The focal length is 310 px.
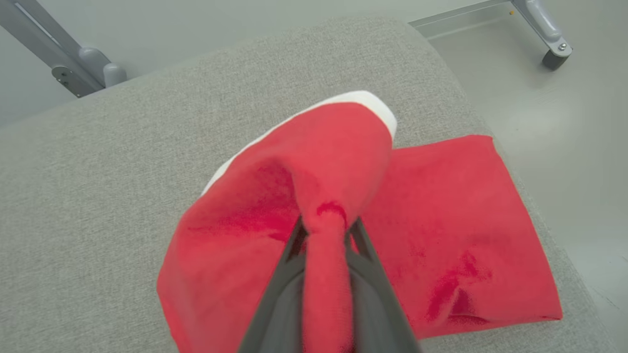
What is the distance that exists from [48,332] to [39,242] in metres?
0.078

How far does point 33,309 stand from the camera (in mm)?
228

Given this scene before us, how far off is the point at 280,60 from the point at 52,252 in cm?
27.0

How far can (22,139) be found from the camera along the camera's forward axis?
1.012 feet

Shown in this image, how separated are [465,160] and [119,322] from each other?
0.290 meters

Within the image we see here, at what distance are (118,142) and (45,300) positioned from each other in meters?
0.145

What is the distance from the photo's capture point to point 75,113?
31.7 centimetres

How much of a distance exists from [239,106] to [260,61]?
61 mm

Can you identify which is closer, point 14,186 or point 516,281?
point 516,281

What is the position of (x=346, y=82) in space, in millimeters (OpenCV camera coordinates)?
(32, -91, 304)

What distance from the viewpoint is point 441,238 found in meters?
0.200

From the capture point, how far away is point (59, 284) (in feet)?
0.773

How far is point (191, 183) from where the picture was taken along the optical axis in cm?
26.5

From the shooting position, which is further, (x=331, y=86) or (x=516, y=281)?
(x=331, y=86)

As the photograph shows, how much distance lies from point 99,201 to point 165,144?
74mm

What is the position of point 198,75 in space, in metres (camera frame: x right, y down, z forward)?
(-0.120, -0.104, 0.321)

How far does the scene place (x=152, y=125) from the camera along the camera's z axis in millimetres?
296

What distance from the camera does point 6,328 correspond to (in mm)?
222

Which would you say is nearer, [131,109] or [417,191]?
[417,191]

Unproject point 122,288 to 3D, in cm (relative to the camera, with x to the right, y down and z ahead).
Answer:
(-14.8, 8.7, 23.1)

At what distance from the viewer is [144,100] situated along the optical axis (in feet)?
1.024
